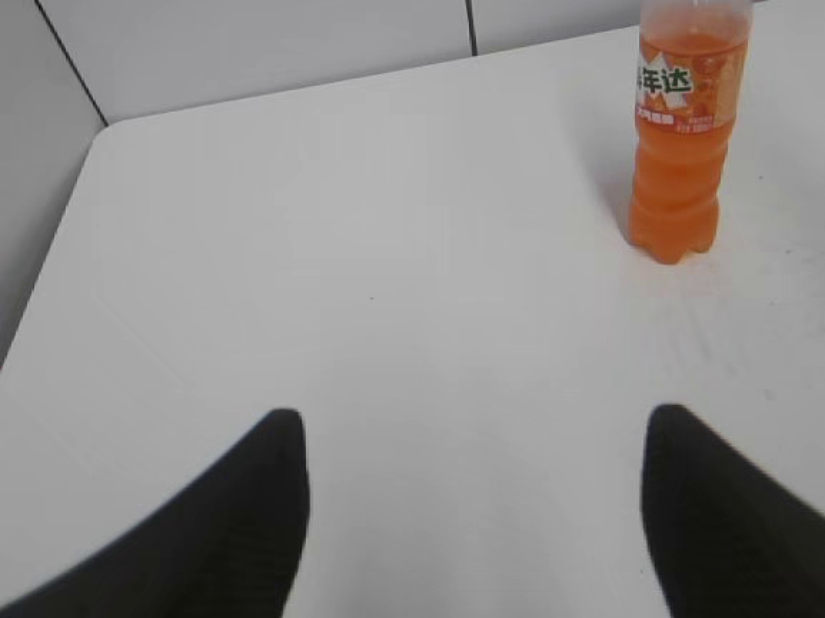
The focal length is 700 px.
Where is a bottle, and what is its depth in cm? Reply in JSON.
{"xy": [687, 103], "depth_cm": 39.9}
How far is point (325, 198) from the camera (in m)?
0.60
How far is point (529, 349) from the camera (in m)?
0.46
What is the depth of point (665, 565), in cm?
10.8
